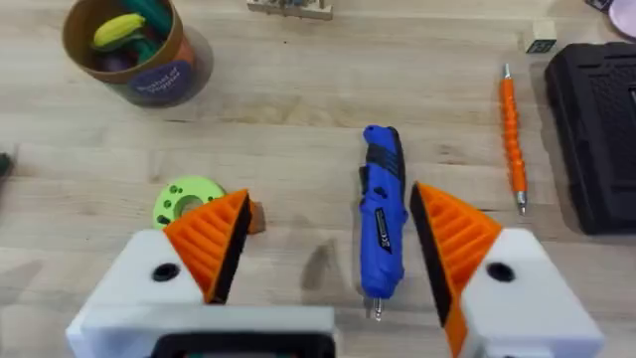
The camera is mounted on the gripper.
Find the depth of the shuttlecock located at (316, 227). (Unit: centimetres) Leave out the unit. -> Not in this picture.
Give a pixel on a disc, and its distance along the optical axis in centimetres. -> (184, 198), 44.8 centimetres
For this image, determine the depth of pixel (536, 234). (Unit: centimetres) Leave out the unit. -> 43.7
